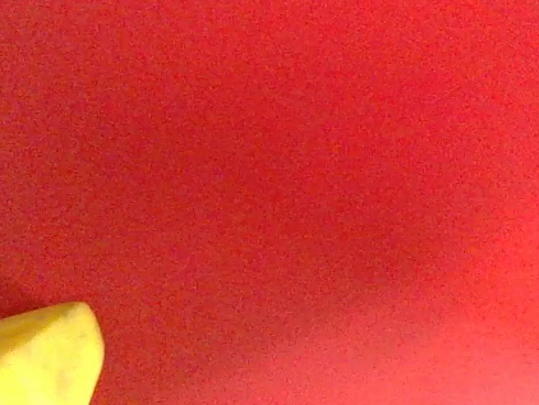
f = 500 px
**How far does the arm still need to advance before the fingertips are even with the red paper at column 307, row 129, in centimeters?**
2.9 cm.

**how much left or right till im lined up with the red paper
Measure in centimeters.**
0.8 cm left.

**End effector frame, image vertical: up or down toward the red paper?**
Up.

